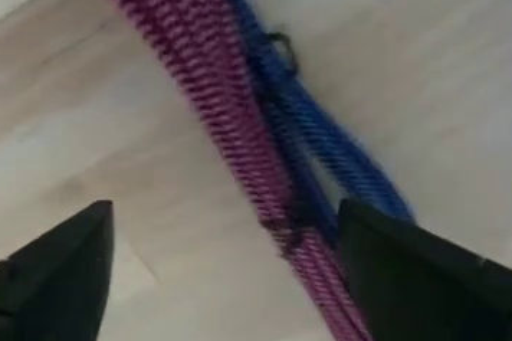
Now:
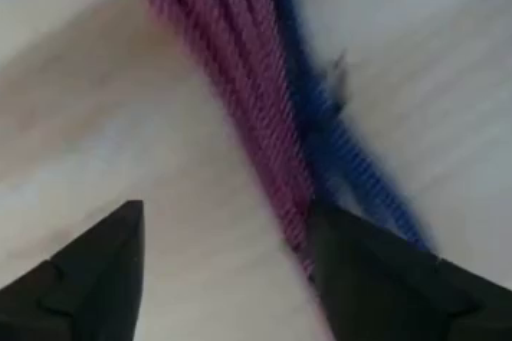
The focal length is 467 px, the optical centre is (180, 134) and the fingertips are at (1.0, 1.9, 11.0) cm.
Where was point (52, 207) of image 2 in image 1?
[60, 159]
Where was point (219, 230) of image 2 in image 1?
[204, 191]
